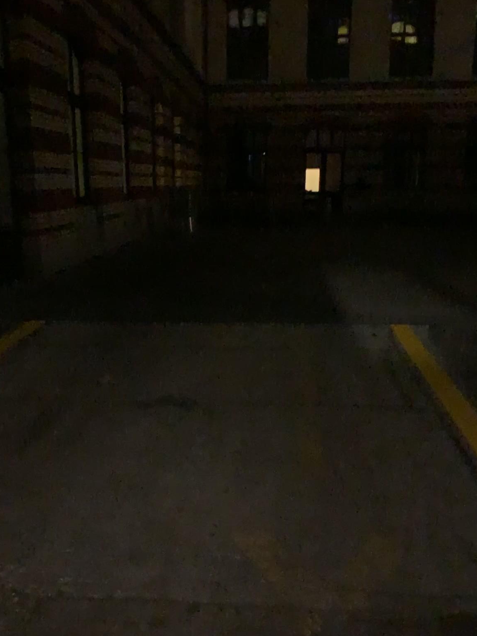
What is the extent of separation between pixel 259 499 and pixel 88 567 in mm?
822

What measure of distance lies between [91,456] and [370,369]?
2.09 metres

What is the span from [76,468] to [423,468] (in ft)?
5.52

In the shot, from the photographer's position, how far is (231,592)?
229 cm

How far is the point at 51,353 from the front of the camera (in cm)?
480

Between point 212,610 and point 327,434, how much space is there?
1.51 metres

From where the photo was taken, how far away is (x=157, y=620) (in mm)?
2151

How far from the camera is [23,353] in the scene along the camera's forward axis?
4.80 metres

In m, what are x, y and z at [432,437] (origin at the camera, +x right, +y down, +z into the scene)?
(1.03, 0.63, 3.50)

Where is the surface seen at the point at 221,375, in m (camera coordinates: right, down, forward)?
(-0.11, 0.39, 4.40)

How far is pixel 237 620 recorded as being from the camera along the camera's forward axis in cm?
215

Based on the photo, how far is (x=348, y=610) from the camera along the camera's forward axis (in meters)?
2.20

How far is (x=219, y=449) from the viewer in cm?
337

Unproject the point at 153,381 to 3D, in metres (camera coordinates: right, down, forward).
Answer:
(-0.56, 0.42, 4.28)

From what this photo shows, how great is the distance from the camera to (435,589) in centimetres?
231

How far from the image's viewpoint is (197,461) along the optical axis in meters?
3.24
